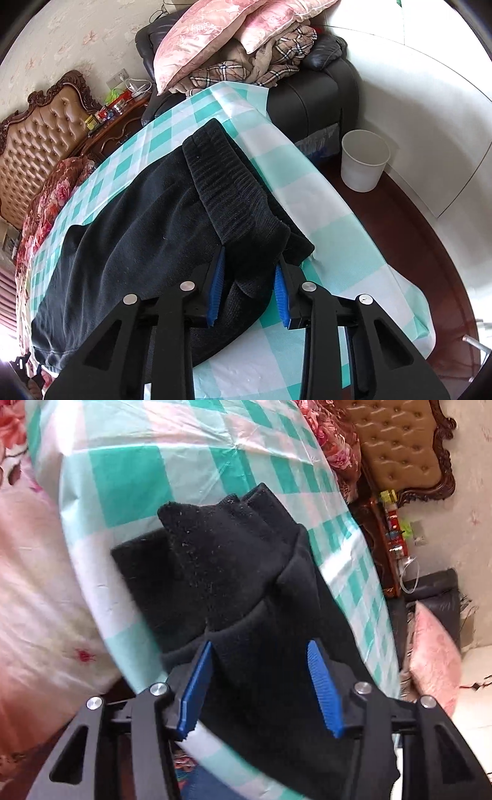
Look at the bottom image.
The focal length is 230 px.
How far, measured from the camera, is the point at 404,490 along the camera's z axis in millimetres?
1042

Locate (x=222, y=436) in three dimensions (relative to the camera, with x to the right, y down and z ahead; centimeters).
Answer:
(-2.7, -16.6, 19.1)

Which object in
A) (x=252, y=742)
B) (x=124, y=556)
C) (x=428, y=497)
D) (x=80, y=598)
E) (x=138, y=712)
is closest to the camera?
(x=138, y=712)

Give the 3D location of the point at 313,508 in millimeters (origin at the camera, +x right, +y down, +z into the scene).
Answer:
(109, -149, 344)

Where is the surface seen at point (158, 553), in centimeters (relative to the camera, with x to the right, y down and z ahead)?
(-5.4, -2.7, 13.1)

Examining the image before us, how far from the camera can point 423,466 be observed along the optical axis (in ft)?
2.886

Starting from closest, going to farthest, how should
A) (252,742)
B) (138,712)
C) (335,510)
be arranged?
(138,712)
(252,742)
(335,510)

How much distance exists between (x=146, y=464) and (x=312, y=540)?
25.3 centimetres

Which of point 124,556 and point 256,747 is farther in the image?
point 256,747

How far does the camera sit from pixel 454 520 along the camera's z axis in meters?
0.960

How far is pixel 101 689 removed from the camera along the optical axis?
0.718 ft

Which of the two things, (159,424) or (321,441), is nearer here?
(159,424)

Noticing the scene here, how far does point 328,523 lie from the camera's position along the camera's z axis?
15.20 inches

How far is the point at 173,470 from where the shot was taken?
0.146m

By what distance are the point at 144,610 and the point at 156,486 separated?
0.084 metres

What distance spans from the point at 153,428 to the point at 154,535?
0.313 feet

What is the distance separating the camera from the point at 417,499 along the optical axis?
1065 millimetres

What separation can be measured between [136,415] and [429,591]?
1.571 meters

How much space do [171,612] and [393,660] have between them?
73.7 cm

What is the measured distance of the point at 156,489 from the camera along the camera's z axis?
0.448 ft

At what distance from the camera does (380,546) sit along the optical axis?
3.325 ft

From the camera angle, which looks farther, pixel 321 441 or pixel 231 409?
pixel 321 441

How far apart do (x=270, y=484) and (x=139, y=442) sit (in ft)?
0.551
